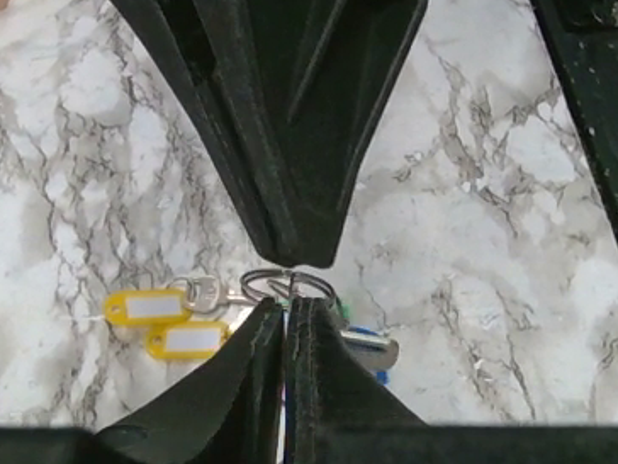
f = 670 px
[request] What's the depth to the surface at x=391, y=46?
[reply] approximately 17.2 centimetres
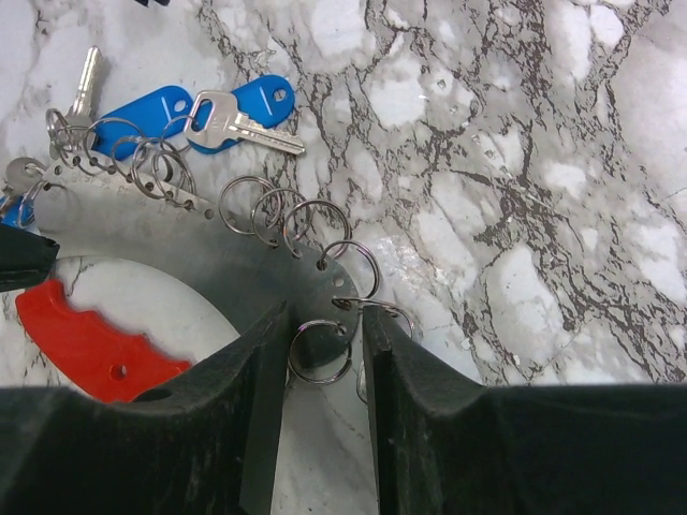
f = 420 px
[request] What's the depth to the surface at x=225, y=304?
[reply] approximately 16.2 centimetres
